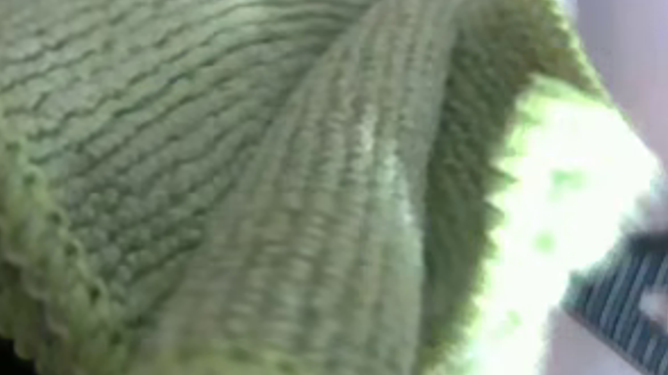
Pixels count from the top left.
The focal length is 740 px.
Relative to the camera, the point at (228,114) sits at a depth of 91 millimeters.
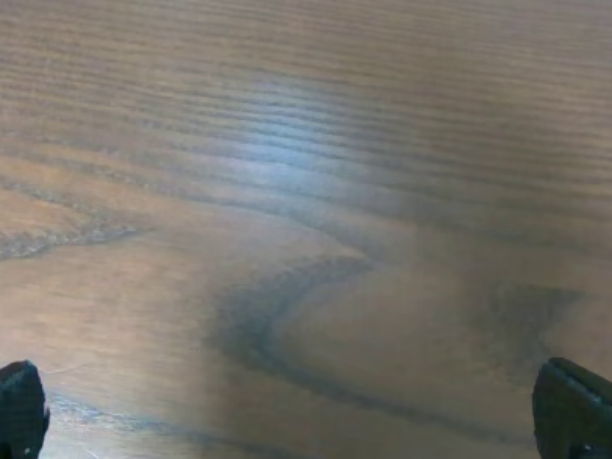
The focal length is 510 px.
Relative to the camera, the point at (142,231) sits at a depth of 180 millimeters.
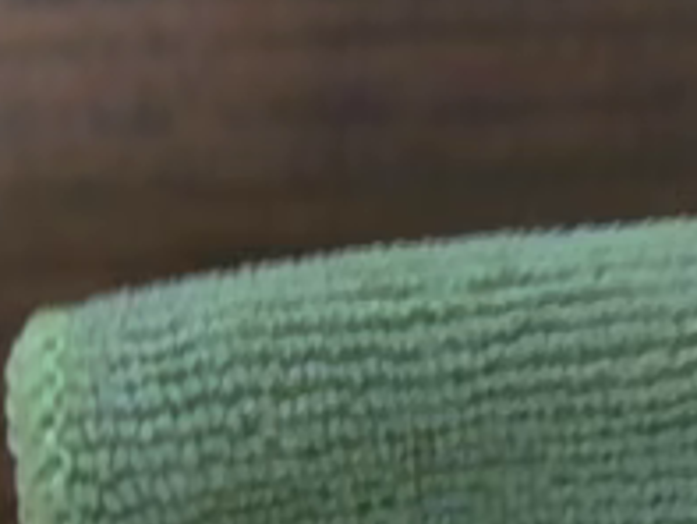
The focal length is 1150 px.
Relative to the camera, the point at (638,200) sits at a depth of 104 millimeters.
